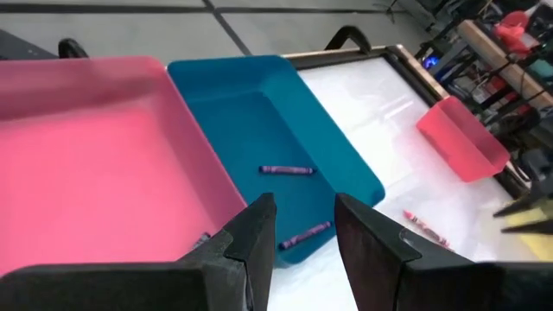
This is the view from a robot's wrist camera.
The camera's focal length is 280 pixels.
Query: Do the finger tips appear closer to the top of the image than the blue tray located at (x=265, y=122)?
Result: no
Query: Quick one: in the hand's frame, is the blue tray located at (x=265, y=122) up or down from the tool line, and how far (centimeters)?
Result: 3.7 centimeters down
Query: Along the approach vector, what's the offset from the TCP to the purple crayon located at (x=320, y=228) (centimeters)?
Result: roughly 21.2 centimeters
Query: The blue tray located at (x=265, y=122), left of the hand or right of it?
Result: left
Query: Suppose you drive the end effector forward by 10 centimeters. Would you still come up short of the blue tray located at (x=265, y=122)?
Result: yes
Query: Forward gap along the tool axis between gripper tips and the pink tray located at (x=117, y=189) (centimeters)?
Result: roughly 14.7 centimeters
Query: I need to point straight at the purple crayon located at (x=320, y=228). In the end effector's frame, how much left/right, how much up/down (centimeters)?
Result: 4.2 centimeters right, 15.1 centimeters down
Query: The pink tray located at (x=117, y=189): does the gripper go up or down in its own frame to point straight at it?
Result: down
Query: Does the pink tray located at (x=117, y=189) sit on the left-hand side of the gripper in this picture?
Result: yes
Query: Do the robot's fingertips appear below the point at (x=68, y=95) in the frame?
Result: yes
